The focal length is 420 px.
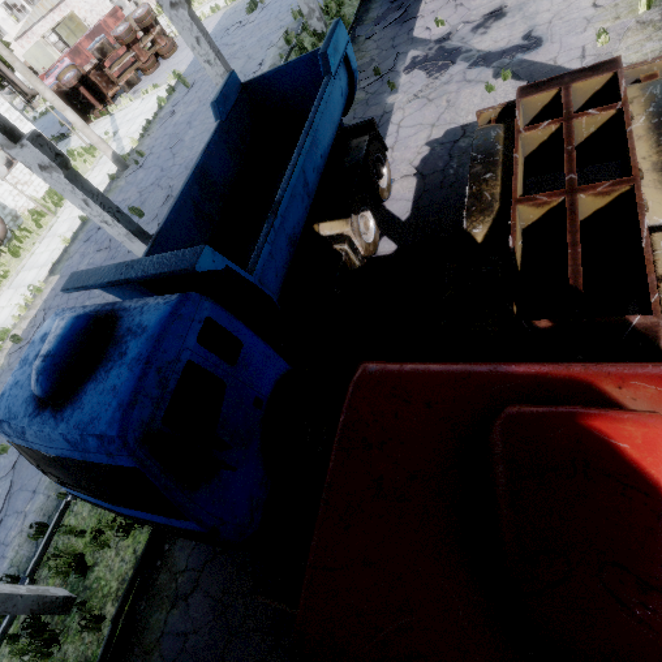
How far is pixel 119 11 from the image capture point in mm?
30373

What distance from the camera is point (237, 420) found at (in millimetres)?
4902

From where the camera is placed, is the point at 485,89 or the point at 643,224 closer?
the point at 643,224

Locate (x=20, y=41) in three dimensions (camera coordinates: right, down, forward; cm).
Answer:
(-3037, -2836, 4037)

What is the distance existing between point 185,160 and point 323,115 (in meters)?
11.3

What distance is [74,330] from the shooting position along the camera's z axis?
451cm

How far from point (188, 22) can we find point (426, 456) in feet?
42.0

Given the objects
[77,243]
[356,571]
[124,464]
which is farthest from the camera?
[77,243]

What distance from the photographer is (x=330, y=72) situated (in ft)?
23.7

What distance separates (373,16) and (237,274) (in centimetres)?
1506

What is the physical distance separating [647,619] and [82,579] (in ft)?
31.1

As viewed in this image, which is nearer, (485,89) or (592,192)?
(592,192)

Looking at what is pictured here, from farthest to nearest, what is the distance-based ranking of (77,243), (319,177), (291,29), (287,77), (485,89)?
(291,29), (77,243), (485,89), (287,77), (319,177)

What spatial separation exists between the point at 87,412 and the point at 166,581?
4.54m

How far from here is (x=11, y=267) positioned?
65.5 feet

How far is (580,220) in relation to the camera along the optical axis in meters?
5.55

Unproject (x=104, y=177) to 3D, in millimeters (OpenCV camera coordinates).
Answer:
(-11098, -7529, 20360)

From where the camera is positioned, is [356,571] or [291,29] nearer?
[356,571]

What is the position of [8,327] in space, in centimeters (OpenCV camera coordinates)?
(-1224, -13, 1579)

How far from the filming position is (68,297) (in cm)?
1500

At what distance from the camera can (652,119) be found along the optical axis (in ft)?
18.1

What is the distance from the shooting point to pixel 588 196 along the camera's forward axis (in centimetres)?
519

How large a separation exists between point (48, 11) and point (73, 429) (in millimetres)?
49874
